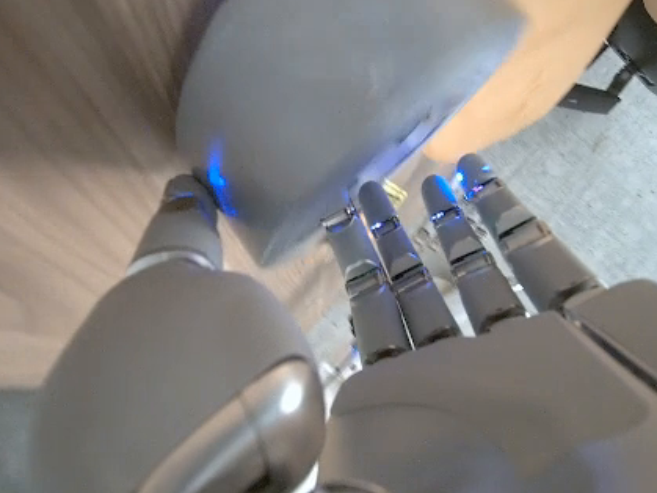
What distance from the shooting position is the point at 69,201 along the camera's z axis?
5.07 inches

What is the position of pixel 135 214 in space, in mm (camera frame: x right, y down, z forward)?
(-82, -13, 156)

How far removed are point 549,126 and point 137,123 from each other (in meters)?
1.353

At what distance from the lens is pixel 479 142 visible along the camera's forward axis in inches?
13.75

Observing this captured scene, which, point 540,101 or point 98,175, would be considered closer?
point 98,175

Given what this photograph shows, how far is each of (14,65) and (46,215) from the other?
0.050 metres

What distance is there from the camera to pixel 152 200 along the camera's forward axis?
15.8 centimetres

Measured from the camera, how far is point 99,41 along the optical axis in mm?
100

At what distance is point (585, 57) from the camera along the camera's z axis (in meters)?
0.338

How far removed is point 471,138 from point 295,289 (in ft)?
0.902

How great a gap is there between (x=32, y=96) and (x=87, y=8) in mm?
26

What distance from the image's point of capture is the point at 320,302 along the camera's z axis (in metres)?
0.704

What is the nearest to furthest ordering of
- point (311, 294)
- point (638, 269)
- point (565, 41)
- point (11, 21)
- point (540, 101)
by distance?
point (11, 21), point (565, 41), point (540, 101), point (311, 294), point (638, 269)

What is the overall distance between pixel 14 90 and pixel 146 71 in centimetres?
3.4

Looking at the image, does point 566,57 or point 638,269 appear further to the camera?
point 638,269

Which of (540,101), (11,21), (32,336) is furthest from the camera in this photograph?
(540,101)

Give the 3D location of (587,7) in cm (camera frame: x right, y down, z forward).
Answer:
(21.4, -18.1, 27.3)

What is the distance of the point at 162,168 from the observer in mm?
150

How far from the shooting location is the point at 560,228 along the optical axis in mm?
1010

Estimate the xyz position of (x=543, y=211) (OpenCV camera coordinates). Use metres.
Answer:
(0.666, -0.100, 1.028)

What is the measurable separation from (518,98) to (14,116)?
1.188 ft

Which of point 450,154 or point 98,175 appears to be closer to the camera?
point 98,175

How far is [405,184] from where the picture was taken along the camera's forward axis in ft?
1.740
